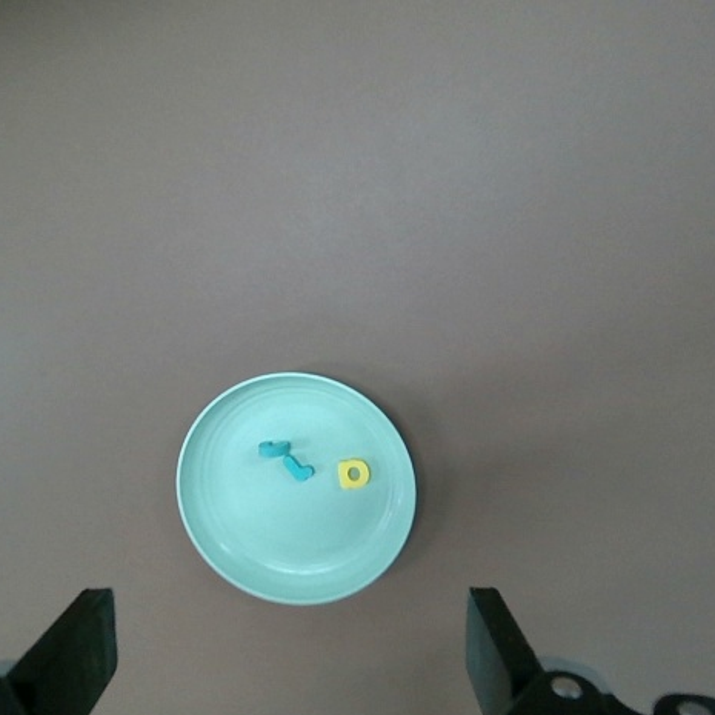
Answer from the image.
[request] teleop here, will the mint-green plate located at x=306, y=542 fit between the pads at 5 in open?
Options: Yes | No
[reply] No
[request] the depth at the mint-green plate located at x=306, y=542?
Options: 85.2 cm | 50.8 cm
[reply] 50.8 cm
